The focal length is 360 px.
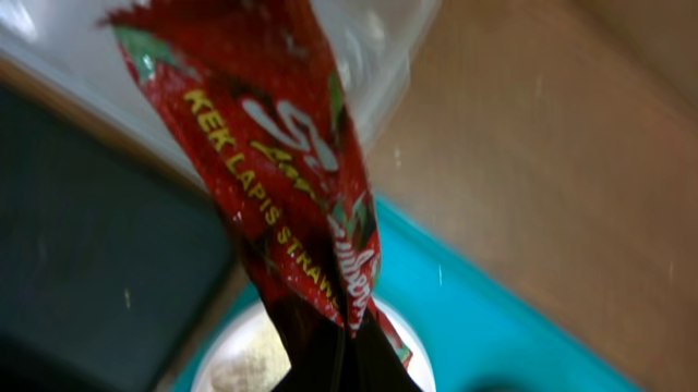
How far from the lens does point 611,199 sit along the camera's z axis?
34.4 cm

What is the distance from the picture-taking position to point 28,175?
0.864ft

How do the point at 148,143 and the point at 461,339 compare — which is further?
the point at 461,339

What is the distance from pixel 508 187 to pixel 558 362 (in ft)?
0.55

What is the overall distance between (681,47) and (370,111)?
295 millimetres

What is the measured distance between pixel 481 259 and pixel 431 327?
2.95 inches

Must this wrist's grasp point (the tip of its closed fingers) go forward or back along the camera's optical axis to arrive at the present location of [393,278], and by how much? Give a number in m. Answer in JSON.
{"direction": "forward", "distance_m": 0.209}

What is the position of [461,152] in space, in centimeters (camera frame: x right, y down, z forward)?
(10.2, -4.1, 32.3)

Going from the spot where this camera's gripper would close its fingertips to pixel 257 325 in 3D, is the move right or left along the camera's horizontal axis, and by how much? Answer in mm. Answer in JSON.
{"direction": "left", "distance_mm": 70}

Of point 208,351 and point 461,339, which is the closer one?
point 208,351

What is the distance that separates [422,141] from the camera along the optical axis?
1.042 ft

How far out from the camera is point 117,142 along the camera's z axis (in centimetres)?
27.4

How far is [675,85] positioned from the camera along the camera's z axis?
0.35 metres

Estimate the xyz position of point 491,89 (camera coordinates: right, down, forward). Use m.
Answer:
(0.133, -0.101, 0.332)

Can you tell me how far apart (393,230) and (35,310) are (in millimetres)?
278

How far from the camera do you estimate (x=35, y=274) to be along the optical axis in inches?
10.24

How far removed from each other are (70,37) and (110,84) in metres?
0.05

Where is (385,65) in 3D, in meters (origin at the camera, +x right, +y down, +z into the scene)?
(0.031, -0.115, 0.308)

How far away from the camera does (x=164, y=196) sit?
27.7 cm

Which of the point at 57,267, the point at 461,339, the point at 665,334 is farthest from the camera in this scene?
the point at 665,334

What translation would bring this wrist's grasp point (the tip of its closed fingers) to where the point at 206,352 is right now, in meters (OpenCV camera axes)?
(-0.106, 0.083, 0.169)

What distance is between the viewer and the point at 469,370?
30.9cm

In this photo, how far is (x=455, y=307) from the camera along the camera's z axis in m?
0.31

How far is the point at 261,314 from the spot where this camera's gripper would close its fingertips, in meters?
0.20

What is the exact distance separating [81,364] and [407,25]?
38.3 cm

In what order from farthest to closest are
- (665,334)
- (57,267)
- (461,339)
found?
(665,334)
(461,339)
(57,267)

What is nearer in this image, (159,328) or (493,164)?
(159,328)
